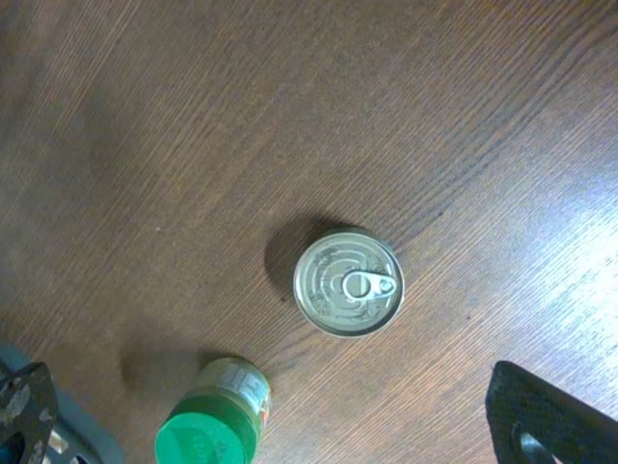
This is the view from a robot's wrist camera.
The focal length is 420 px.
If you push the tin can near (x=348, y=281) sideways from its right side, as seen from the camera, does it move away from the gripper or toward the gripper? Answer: Toward the gripper.
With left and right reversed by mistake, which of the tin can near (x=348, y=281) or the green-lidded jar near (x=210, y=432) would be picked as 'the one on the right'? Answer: The green-lidded jar.
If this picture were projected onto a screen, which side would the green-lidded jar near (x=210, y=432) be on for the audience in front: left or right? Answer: Left.
